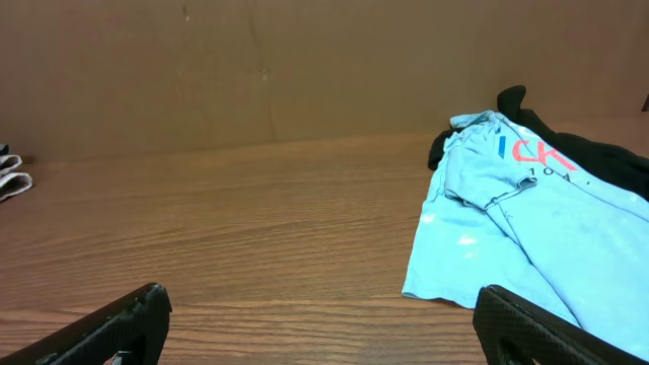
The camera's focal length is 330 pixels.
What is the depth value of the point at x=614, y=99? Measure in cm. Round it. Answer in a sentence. From where the picture was taken, the point at x=614, y=99 is about 57 centimeters away.
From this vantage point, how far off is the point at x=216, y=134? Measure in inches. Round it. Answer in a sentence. The z-distance from the camera to the point at x=216, y=134 is 25 inches.
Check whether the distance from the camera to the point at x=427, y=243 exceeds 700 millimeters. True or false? false
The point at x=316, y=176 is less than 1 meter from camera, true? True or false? true
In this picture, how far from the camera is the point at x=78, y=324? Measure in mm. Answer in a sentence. From where the picture was taken, the point at x=78, y=324 is about 67 millimeters away.
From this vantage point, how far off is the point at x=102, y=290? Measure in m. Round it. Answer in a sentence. The distance from the camera to the point at x=102, y=290 is 0.35 meters.
